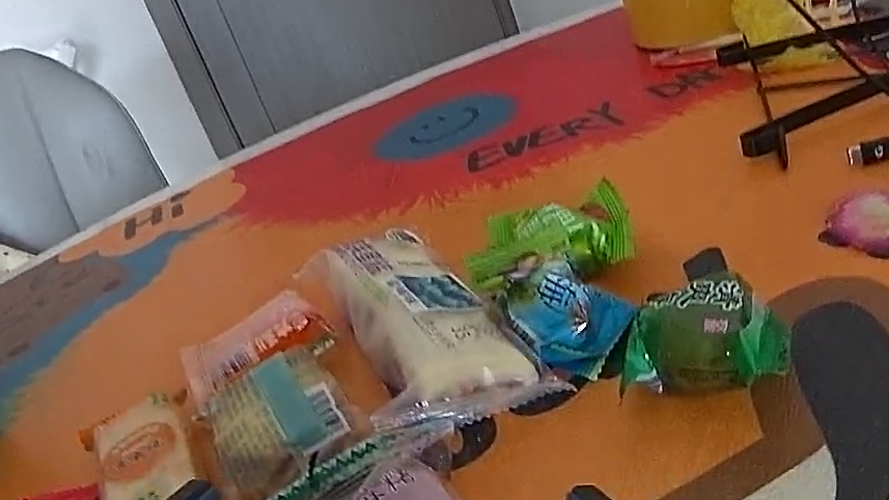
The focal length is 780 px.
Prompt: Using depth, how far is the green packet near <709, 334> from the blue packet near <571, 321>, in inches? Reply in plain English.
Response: Measured in 3D, the distance from the green packet near <709, 334> to the blue packet near <571, 321> is 2.3 inches.

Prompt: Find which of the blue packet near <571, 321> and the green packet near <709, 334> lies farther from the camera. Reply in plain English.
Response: Comparing how far the blue packet near <571, 321> and the green packet near <709, 334> are from the camera, the farther is the blue packet.

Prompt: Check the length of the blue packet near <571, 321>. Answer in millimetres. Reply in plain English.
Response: Based on the photo, the length of the blue packet near <571, 321> is estimated at 43 millimetres.

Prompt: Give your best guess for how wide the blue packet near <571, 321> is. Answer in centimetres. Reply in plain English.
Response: A gripper closing on the blue packet near <571, 321> needs an opening of about 2.9 centimetres.

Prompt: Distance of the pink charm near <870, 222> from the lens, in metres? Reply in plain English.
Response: In camera coordinates, the pink charm near <870, 222> has a depth of 0.260 metres.

